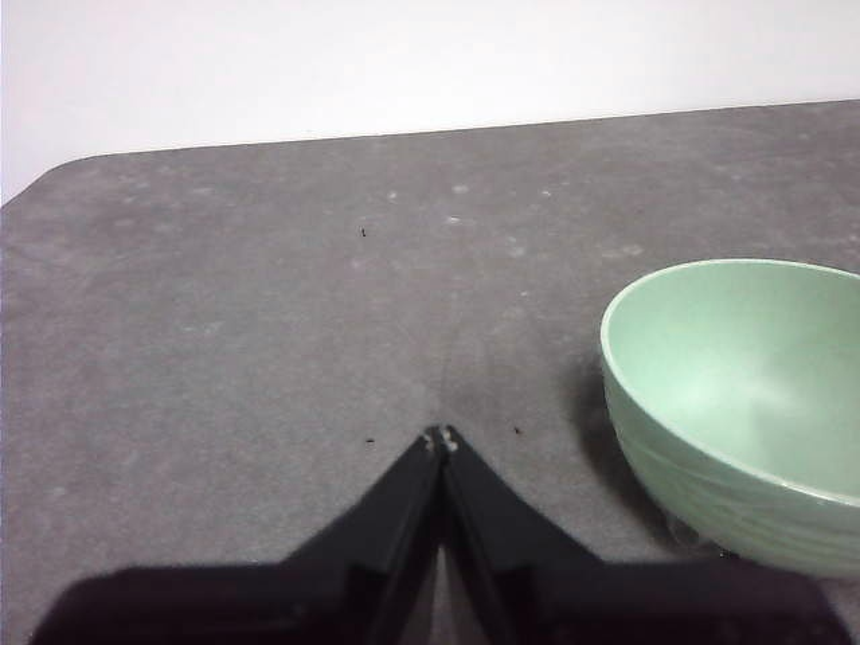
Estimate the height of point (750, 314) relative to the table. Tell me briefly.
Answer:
It's 2.1in up.
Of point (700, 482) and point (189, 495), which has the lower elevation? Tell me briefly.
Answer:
Point (189, 495) is lower.
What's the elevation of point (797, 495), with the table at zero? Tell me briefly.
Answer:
Its height is 3.0in.
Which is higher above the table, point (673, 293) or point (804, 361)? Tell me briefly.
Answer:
Point (673, 293) is higher.
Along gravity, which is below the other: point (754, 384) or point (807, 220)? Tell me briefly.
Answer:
Point (807, 220) is lower.
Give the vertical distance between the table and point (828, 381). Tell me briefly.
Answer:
It's 1.2in up.
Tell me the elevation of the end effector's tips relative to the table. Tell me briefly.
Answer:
The tips are 4.9in up.
